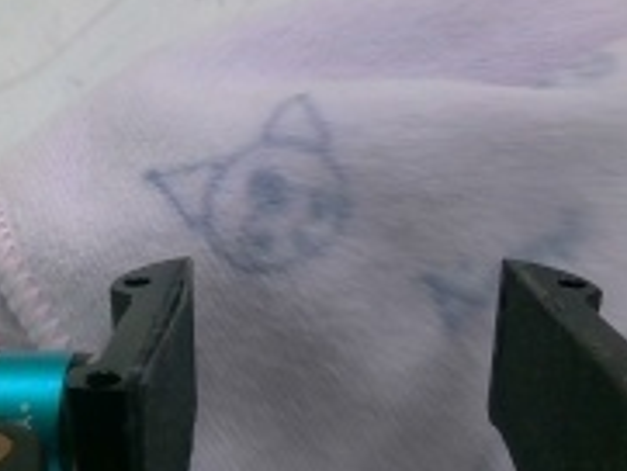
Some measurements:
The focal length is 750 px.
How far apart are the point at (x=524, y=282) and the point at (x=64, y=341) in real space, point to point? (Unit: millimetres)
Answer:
Close to 78 mm.
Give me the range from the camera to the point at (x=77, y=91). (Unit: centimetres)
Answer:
Roughly 19.6 cm from the viewpoint.
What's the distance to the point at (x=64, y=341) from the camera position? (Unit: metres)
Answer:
Somewhere near 0.130 m.
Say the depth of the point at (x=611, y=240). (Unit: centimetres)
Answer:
Roughly 15.9 cm.
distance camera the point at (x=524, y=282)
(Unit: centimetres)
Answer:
10.2 cm or so.
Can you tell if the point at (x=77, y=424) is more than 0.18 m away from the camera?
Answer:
No
